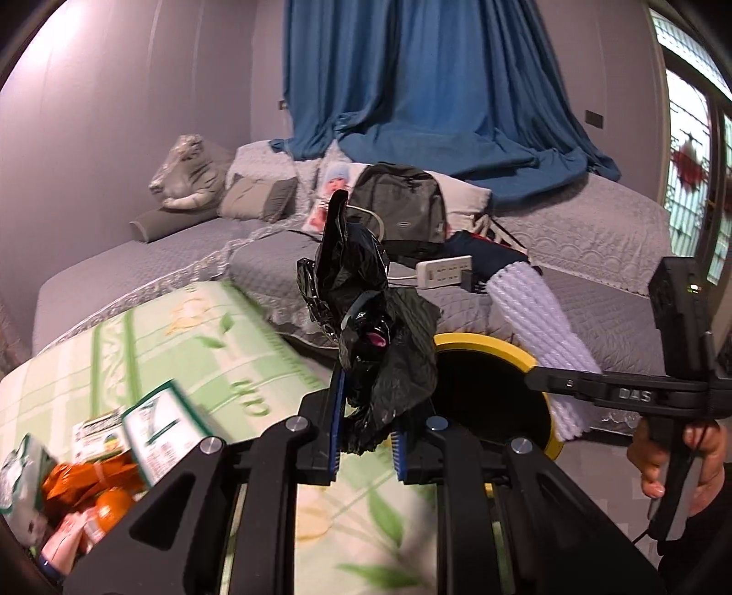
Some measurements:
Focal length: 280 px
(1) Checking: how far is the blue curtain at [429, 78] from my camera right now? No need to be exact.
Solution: 1146 mm
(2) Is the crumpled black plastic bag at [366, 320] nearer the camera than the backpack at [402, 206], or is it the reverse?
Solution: the crumpled black plastic bag
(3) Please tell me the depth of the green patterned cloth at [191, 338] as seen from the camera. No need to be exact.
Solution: 359 mm
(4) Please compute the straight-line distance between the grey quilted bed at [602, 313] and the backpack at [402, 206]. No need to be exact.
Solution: 838 mm
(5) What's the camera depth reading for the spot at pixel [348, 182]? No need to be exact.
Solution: 1193 mm
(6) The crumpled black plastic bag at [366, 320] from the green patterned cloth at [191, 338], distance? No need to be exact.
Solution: 372 mm
